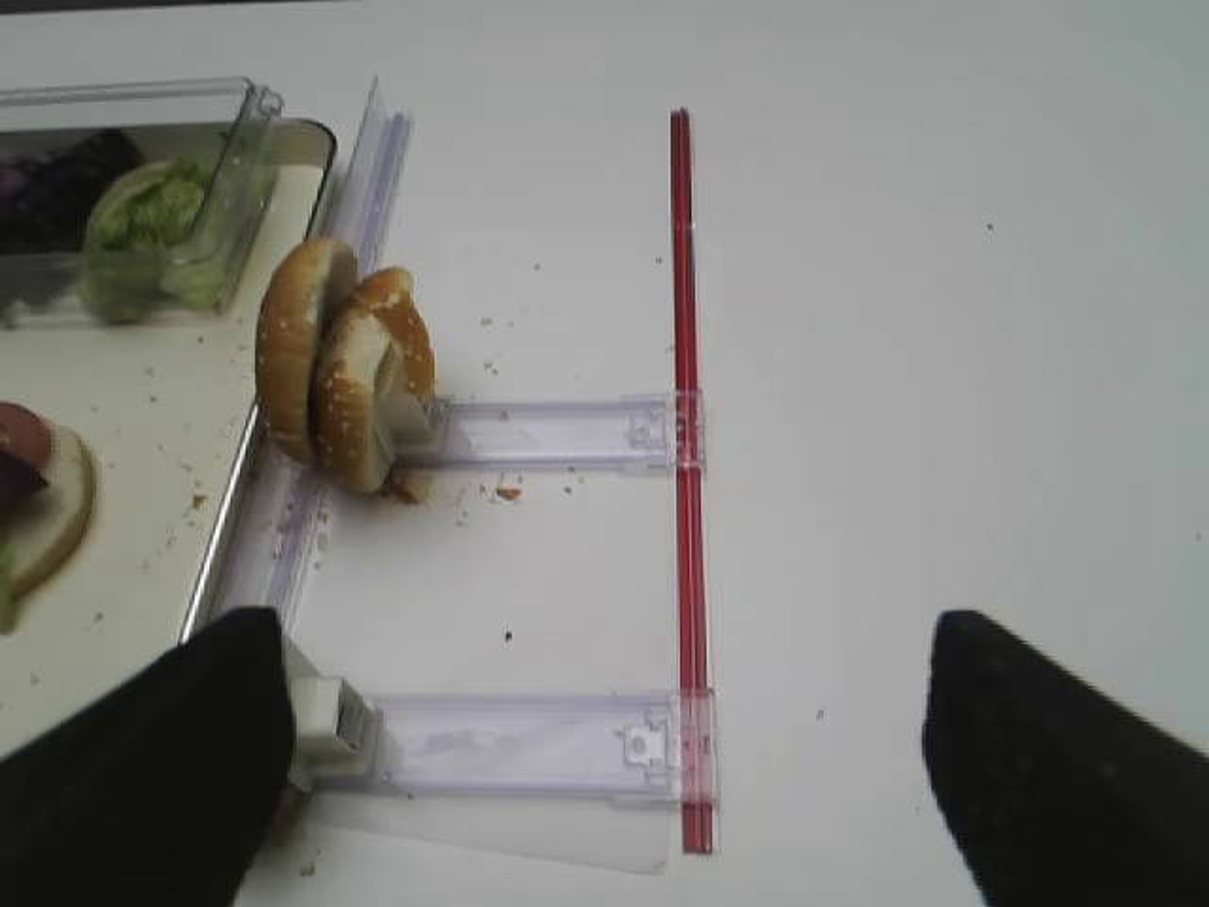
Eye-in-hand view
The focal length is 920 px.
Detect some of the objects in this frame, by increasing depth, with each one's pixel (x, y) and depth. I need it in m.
1. red stick: [698, 819], 0.314 m
2. clear plastic strip: [639, 747], 0.329 m
3. sesame burger bun: [374, 378], 0.340 m
4. sesame burger bun: [310, 288], 0.346 m
5. bread slice: [388, 293], 0.356 m
6. bread slice: [38, 533], 0.376 m
7. red tomato slice: [23, 435], 0.393 m
8. clear plastic strip: [630, 431], 0.409 m
9. white tray: [161, 410], 0.428 m
10. clear plastic container: [133, 203], 0.477 m
11. green lettuce: [153, 208], 0.478 m
12. clear plastic strip: [361, 218], 0.499 m

